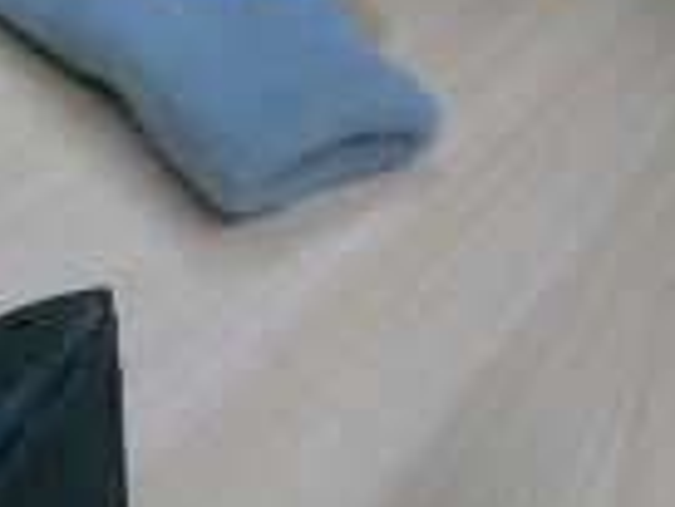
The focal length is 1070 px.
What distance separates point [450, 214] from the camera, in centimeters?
Point [450, 214] sits about 21.3 centimeters away.

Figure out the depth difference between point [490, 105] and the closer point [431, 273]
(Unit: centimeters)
That's about 4.1 centimeters.

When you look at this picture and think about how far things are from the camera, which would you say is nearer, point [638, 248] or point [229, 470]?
Pretty sure it's point [229, 470].

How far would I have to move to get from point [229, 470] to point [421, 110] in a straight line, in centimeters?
It's about 8.4 centimeters.

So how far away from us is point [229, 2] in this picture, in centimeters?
Somewhere near 21.4 centimeters.

